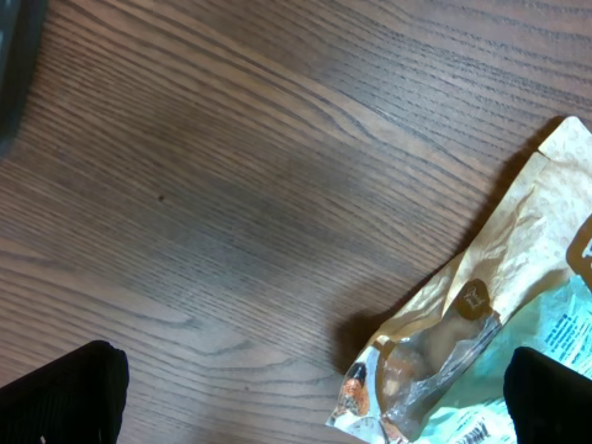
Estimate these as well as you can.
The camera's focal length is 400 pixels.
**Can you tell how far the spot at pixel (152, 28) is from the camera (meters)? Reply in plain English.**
It's about 0.212 m away.

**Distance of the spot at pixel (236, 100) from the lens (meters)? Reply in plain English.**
Roughly 0.220 m from the viewpoint.

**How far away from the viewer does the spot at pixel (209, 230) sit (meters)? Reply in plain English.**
About 0.241 m from the camera.

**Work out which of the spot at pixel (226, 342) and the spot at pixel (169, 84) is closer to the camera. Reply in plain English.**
Pretty sure it's the spot at pixel (169, 84).

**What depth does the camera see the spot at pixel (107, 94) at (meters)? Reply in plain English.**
Maybe 0.221 m.

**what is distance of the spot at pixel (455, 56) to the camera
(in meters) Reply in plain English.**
I'd say 0.210 m.

